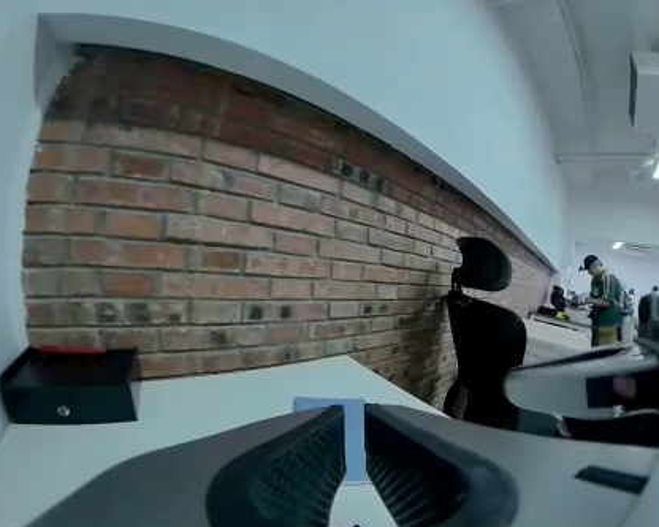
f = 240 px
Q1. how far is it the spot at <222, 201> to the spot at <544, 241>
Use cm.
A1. 272.4 cm

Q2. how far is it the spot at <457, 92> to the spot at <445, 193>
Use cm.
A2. 41.6 cm

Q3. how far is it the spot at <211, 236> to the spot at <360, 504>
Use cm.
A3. 54.2 cm

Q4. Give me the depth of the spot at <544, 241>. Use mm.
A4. 1874 mm

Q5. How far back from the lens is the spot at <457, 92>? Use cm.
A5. 72.5 cm

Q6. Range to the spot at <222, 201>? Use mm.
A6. 503 mm

